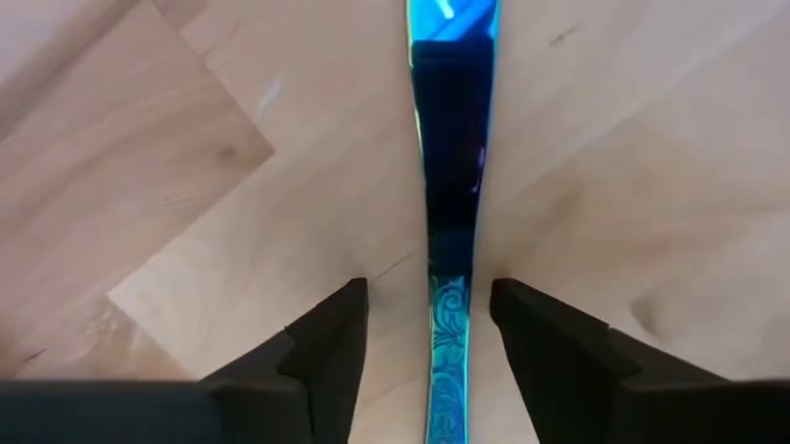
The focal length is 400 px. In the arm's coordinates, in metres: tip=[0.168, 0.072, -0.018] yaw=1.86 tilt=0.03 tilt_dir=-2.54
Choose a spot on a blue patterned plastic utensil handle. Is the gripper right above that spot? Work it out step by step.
Blue patterned plastic utensil handle: at (453, 25)
Going straight down, the gripper lands at: (434, 295)
Offset right in the picture ≈ 0.002 m
Offset up in the picture ≈ 0.065 m
Picture right, in the arm's axes = (cos(yaw), sin(yaw)) = (cos(1.86), sin(1.86)) = (-0.285, 0.958)
Picture up, in the arm's axes = (-sin(yaw), cos(yaw)) = (-0.958, -0.285)
Move = offset right × picture right + offset up × picture up = 0.002 × (-0.285, 0.958) + 0.065 × (-0.958, -0.285) = (-0.063, -0.017) m
Target = tip + move = (0.168, 0.072) + (-0.063, -0.017) = (0.105, 0.055) m
Distance to move = √((-0.063)² + (-0.017)²) = 0.065 m
Lined up (within 0.02 m)? 0.065 ≥ 0.02, so no
